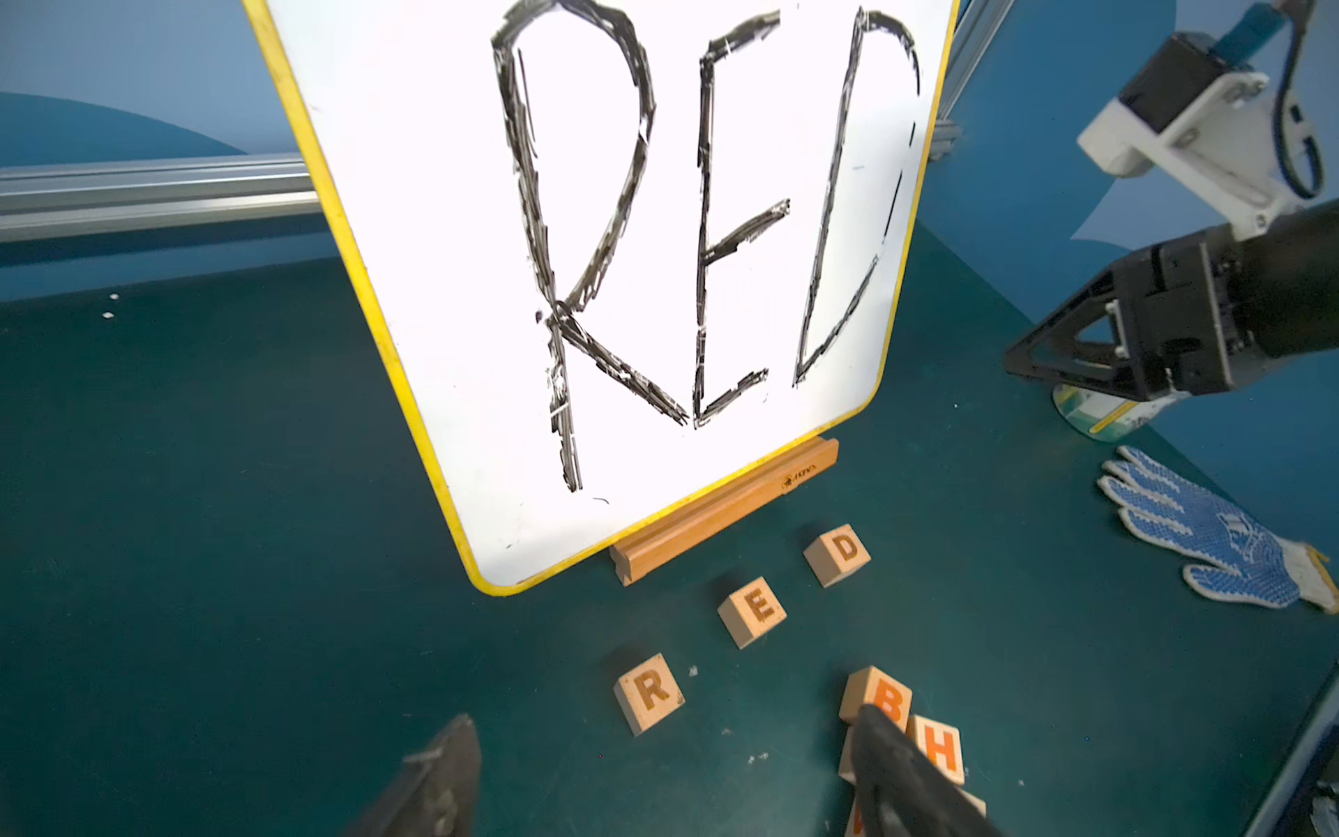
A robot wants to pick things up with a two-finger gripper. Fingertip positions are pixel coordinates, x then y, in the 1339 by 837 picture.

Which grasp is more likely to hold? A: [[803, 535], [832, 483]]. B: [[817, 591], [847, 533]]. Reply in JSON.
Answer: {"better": "B", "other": "finger_hits_object"}

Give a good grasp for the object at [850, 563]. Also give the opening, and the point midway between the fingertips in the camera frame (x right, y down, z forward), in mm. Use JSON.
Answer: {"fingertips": [[808, 531], [851, 589]], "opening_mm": 48, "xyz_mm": [127, 83, 356]}

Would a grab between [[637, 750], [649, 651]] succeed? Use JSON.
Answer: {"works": true}

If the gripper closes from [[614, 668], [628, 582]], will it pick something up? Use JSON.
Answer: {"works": false, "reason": "finger_hits_object"}

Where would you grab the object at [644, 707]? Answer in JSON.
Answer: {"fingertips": [[605, 723], [679, 672]]}

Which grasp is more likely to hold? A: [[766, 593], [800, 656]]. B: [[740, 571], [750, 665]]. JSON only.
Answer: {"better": "B", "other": "finger_hits_object"}

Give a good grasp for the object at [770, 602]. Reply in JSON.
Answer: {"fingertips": [[740, 568], [751, 670]]}

